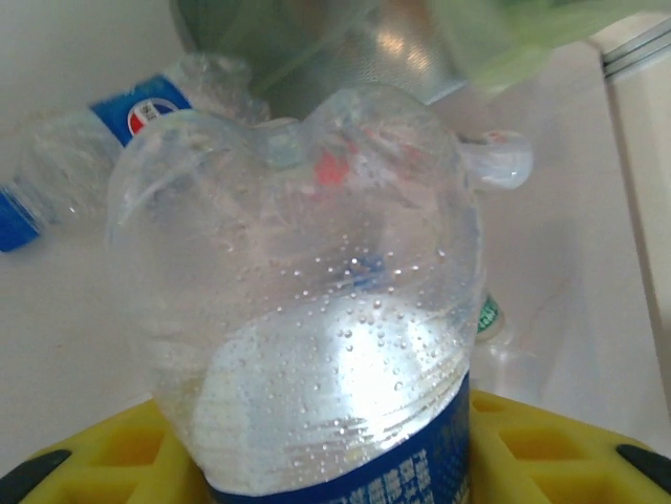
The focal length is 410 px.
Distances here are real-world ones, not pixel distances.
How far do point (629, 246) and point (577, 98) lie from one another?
223 mm

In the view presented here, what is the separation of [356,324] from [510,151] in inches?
13.75

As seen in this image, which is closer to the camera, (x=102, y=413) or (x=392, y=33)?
(x=392, y=33)

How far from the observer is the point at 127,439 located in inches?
2.73

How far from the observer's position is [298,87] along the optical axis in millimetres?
251

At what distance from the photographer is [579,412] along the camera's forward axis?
0.438 meters

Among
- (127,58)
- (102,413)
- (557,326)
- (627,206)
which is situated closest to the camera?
(102,413)

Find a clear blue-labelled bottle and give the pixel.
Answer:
(316, 348)

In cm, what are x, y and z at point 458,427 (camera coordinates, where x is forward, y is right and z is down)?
(6.2, 1.8, 2.6)

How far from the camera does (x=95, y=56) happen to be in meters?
0.252

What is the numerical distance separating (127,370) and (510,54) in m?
0.246

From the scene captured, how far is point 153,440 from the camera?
71 millimetres

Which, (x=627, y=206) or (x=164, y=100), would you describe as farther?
(x=627, y=206)

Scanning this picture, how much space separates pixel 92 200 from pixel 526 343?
39.6 centimetres

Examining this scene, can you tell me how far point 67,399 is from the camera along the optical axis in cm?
21.1

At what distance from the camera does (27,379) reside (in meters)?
0.205

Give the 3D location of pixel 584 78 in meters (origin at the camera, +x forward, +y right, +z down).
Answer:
(0.610, 0.371, -0.259)

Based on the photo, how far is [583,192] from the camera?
537mm
